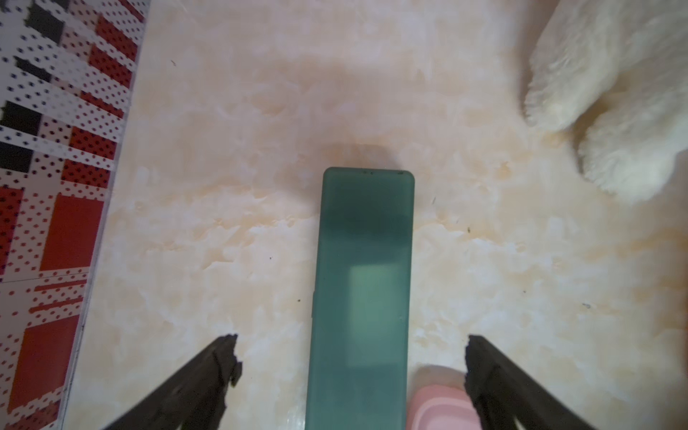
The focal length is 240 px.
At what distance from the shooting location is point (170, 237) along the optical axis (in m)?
0.21

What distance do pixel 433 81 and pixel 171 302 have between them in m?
0.28

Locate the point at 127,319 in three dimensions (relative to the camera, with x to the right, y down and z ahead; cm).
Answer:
(-18.6, 8.4, 20.4)

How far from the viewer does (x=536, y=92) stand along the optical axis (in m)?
0.18

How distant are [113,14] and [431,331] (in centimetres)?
42.3

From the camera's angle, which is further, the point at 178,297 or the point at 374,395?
the point at 178,297

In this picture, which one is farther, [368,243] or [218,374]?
[368,243]

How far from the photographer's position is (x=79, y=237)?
0.25 metres

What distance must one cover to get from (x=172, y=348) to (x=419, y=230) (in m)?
0.22

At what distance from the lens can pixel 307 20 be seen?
21.8cm

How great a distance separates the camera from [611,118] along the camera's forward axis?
0.15 m

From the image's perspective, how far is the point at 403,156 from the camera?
0.20 metres

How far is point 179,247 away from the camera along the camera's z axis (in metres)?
0.21

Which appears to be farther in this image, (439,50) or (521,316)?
(439,50)

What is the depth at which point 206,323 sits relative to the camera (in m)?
0.20

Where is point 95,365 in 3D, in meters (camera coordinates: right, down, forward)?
(-0.211, 0.120, 0.202)

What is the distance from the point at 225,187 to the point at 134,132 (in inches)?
3.99
